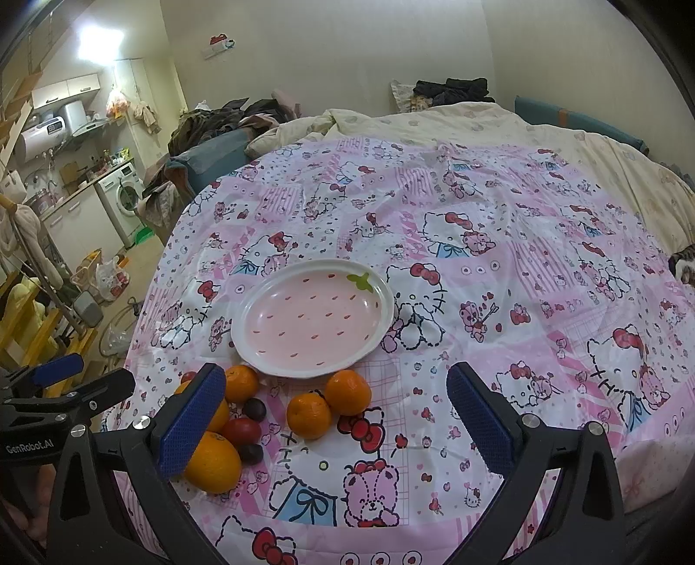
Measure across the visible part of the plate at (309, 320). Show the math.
True span: about 19.5 cm
Edge pixels: (233, 341), (392, 295)
Span in pixels = sqrt((392 - 233)^2 + (341 - 295)^2) = 166 px
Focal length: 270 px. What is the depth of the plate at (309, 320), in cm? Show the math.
Distance from the camera = focal length * true span / span in pixels = 270 * 19.5 / 166 = 31.7 cm
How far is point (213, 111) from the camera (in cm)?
81.0
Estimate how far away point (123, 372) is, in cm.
11.7
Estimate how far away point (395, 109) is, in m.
1.36
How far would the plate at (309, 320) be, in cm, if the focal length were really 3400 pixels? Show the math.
Distance from the camera = focal length * true span / span in pixels = 3400 * 19.5 / 166 = 399.4 cm
